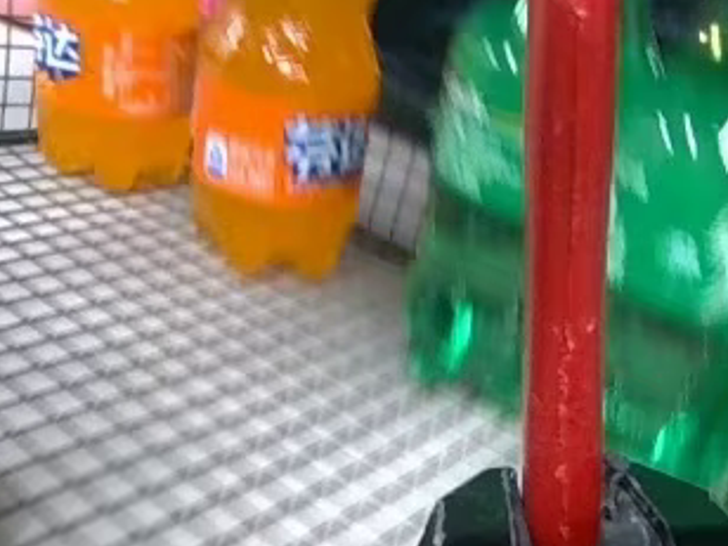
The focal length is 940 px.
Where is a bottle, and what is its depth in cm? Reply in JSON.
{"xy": [287, 98], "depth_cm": 29.7}
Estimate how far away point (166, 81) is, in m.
0.352
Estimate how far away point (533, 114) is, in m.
0.078
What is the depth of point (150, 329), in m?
0.288
